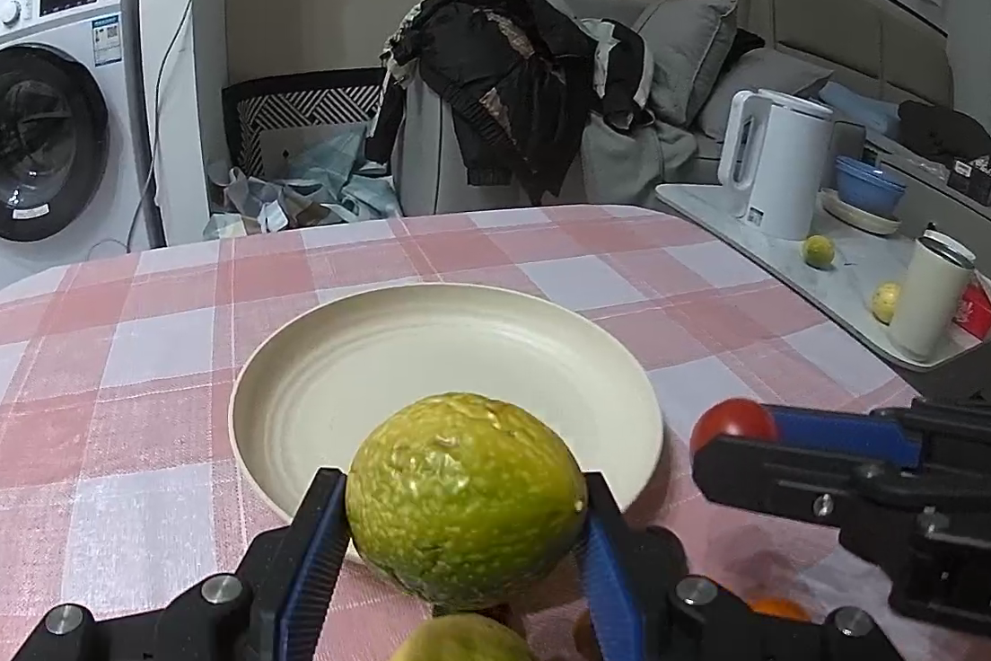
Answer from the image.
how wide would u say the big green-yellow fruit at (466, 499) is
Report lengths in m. about 0.046 m
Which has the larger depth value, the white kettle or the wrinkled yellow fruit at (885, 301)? the white kettle
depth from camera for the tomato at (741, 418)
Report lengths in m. about 0.137 m
